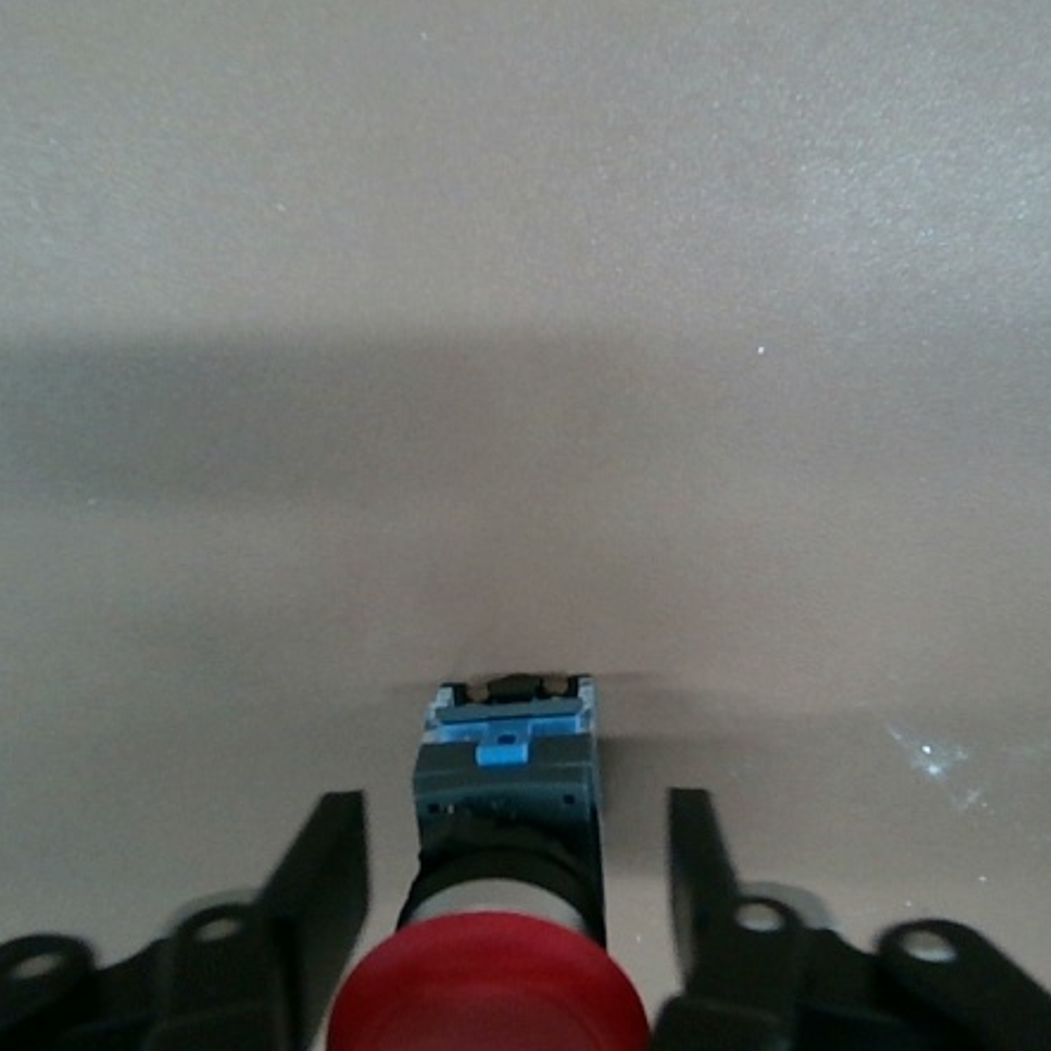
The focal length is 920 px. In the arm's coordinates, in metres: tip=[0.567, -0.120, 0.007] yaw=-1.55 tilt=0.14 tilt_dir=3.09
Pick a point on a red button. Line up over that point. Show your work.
Red button: pixel (469, 980)
Spot straight below the gripper: (525, 776)
Offset right in the image ≈ -0.002 m
Offset up in the image ≈ 0.018 m (measured in the arm's xy plane; from this camera angle, the point appears below the landing spot)
Image right, in the arm's axes = (cos(yaw), sin(yaw)) = (cos(-1.55), sin(-1.55)) = (0.021, -1.000)
Image up, in the arm's axes = (-sin(yaw), cos(yaw)) = (1.000, 0.021)
Move = offset right × image right + offset up × image up = -0.002 × (0.021, -1.000) + 0.018 × (1.000, 0.021) = (0.018, 0.002) m
Goal = tip + move = (0.567, -0.120) + (0.018, 0.002) = (0.585, -0.118) m
Distance to move = √(0.018² + 0.002²) = 0.018 m
Lined up already (within 0.02 m)? 0.018 < 0.02, so yes
